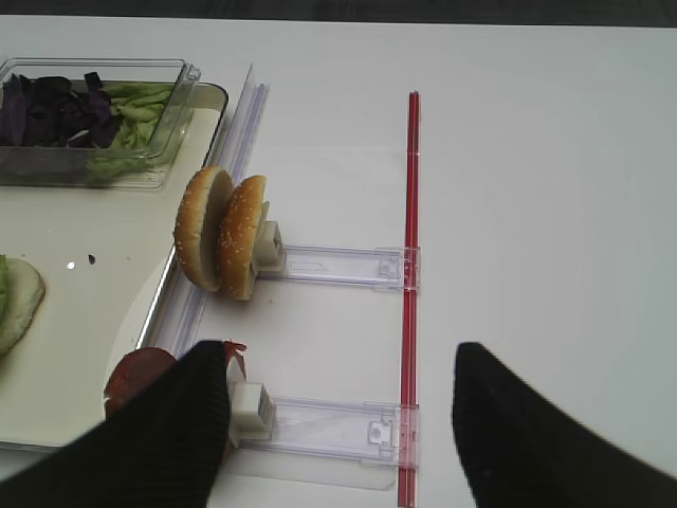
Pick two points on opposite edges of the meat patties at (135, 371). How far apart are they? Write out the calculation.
Real span ≈ 4.5 cm
Edge pixels: (104, 395), (163, 350)
Span in pixels = √((163 - 104)² + (395 - 350)²) = 74 px
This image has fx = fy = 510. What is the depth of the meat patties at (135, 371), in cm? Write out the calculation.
Depth = focal length · real span / span in pixels = 510 · 4.5 / 74 = 31.0 cm
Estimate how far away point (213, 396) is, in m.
0.106
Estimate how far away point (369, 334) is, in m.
0.378
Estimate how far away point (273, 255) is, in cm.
39.4
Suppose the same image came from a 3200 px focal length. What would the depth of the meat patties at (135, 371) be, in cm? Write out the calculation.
Depth = focal length · real span / span in pixels = 3200 · 4.5 / 74 = 194.6 cm
